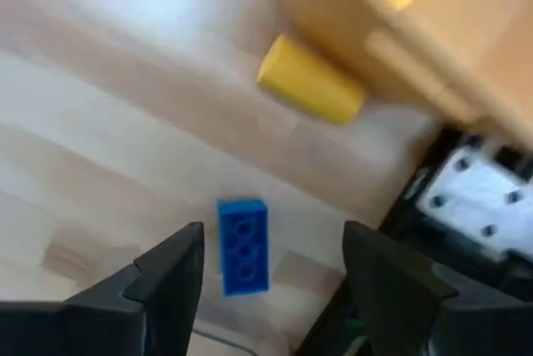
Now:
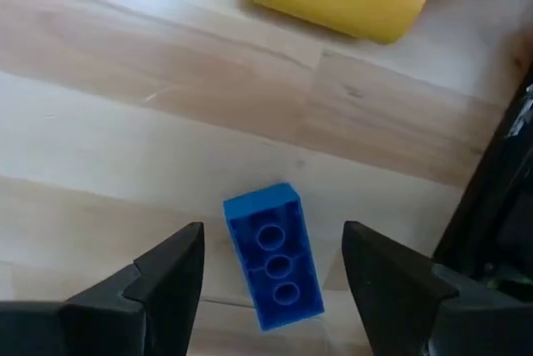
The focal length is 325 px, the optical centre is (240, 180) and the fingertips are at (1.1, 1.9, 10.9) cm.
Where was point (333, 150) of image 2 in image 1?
[293, 184]
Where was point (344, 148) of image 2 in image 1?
[301, 184]
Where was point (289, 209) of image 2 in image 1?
[259, 215]
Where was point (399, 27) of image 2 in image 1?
[342, 121]
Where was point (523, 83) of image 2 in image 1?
[417, 168]
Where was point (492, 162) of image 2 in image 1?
[394, 213]
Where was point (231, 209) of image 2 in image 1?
[222, 208]
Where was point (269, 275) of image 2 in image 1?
[237, 256]
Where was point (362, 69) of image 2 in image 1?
[320, 139]
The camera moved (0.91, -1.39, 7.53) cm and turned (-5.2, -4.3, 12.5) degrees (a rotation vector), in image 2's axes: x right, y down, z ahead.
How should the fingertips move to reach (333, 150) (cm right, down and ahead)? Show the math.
In image 1: (293, 184)
Lens distortion: small
Corrected for the turn = (293, 184) rotated by (5.2, 4.3, -12.5) degrees = (315, 140)
Disparity in x = 315 - 333 = -18 px
Pixels from centre = 315 - 240 = 75 px
Depth = (focal length * move right - pixels from centre * move ahead) / disparity = (325 * 0.91 - 75 * 7.53) / (-18) = (295.75 - 564.75) / (-18) = -269 / (-18) = 14.9 cm
Right of the camera = (x - centre x) * depth / focal length = (333 - 240) * 14.9 / 325 = 4.3 cm
Down from the camera = (y - centre y) * depth / focal length = (150 - 180) * 14.9 / 325 = -1.4 cm
From the fingertips = (right, down, depth) - fingertips = (4.3, -1.4, 14.9) - (1.1, 1.9, 10.9) = (3.2, -3.3, 4.0) cm
If I closed now, would that point be between the fingertips? no
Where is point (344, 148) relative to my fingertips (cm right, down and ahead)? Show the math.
In image 1: (301, 184)
Lens distortion: small
Corrected for the turn = (301, 184) rotated by (5.2, 4.3, -12.5) degrees = (323, 138)
Disparity in x = 323 - 344 = -21 px
Pixels from centre = 323 - 240 = 83 px
Depth = (focal length * move right - pixels from centre * move ahead) / disparity = (325 * 0.91 - 83 * 7.53) / (-21) = (295.75 - 624.99) / (-21) = -329.24 / (-21) = 15.7 cm
Right of the camera = (x - centre x) * depth / focal length = (344 - 240) * 15.7 / 325 = 5.0 cm
Down from the camera = (y - centre y) * depth / focal length = (148 - 180) * 15.7 / 325 = -1.5 cm
From the fingertips = (right, down, depth) - fingertips = (5.0, -1.5, 15.7) - (1.1, 1.9, 10.9) = (3.9, -3.4, 4.8) cm
If I closed now, would that point be between the fingertips? no
